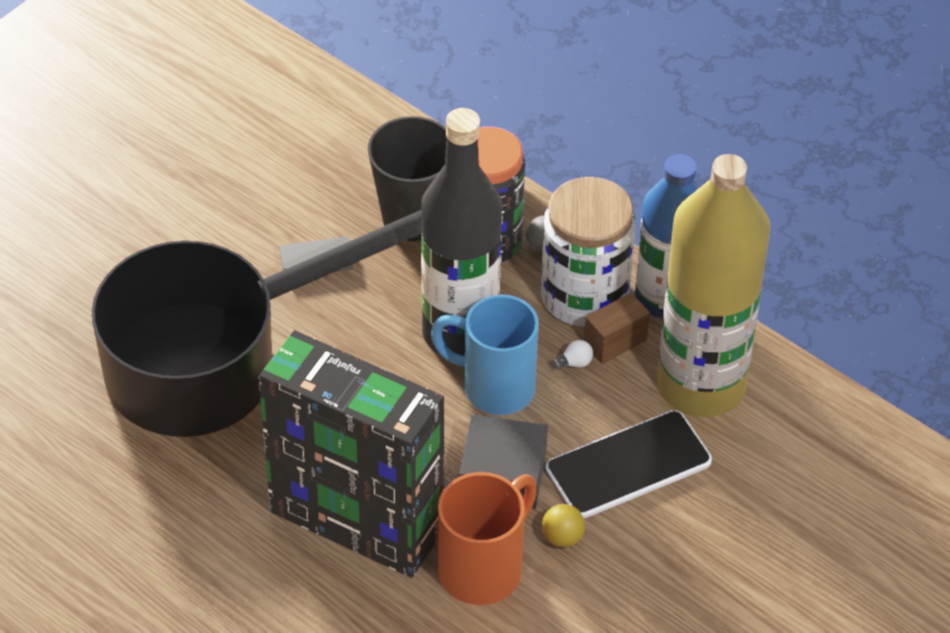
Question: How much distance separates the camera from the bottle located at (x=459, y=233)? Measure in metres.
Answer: 2.42

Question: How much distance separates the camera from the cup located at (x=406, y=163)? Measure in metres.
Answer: 2.67

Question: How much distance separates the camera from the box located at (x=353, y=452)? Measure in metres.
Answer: 2.30

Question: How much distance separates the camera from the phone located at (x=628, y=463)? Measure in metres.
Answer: 2.48

